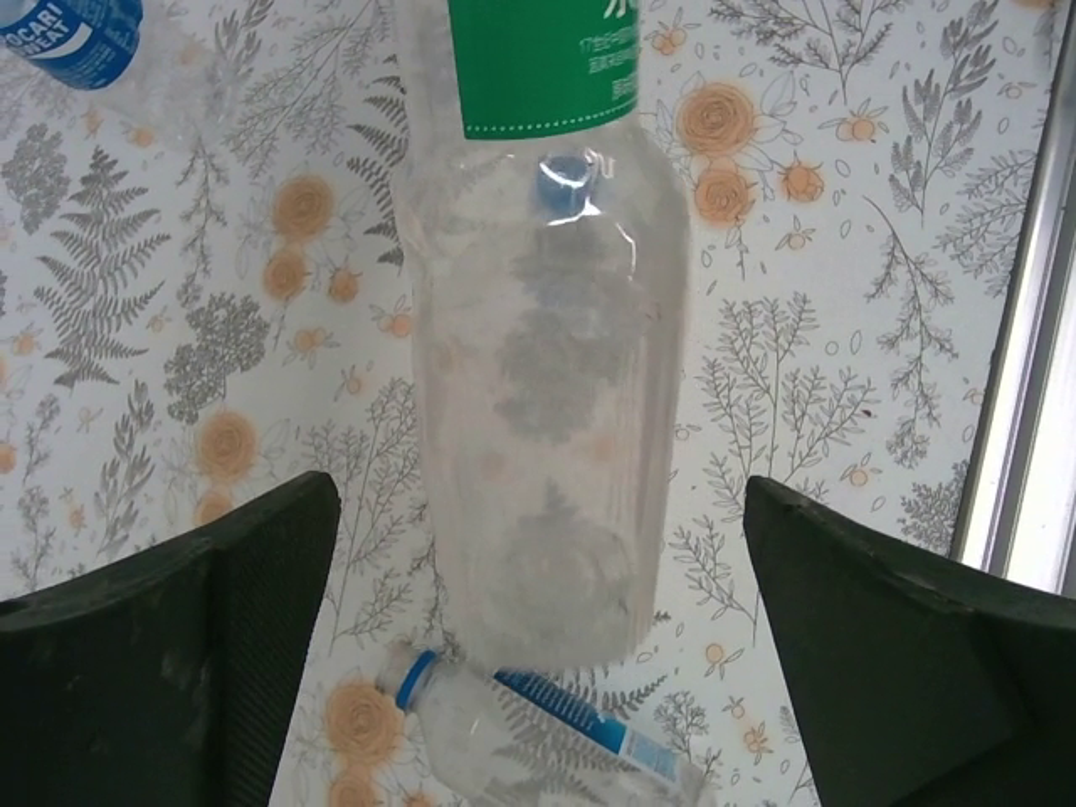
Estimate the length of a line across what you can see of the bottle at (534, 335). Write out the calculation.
True size ≈ 14.5 cm
Edge pixels: (412, 335), (681, 335)
Size in the image = 681 - 412 = 269 px
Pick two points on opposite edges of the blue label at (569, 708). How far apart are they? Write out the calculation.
True size ≈ 5.9 cm
Edge pixels: (507, 671), (623, 741)
Size in the image = √((623 - 507)² + (741 - 671)²) = 135 px
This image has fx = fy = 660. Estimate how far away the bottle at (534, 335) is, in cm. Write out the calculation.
Distance = focal length × true size / size in the image = 660 × 14.5 / 269 = 35.6 cm
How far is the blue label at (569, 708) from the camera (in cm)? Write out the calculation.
Distance = focal length × true size / size in the image = 660 × 5.9 / 135 = 28.8 cm
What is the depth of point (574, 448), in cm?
33.8
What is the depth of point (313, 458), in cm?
37.0
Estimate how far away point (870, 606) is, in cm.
9.4
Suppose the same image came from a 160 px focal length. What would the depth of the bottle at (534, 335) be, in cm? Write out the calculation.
Distance = focal length × true size / size in the image = 160 × 14.5 / 269 = 8.6 cm
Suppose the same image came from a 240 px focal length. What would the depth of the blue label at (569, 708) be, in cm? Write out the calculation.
Distance = focal length × true size / size in the image = 240 × 5.9 / 135 = 10.5 cm
